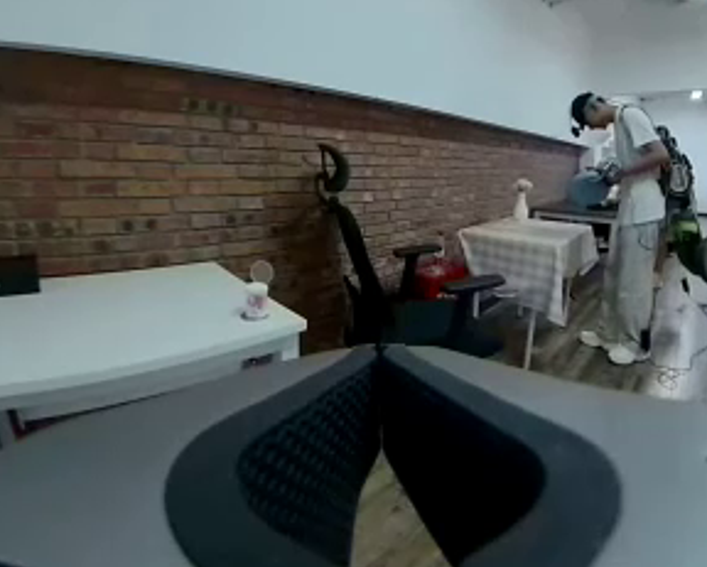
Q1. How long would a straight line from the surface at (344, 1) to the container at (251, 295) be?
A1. 1.22 meters

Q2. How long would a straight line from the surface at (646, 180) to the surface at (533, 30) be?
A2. 1.74 meters

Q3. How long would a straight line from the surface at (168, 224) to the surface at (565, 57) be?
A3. 3.93 meters

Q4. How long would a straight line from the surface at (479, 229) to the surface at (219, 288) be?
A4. 1.59 meters

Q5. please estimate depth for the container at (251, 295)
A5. 0.89 meters

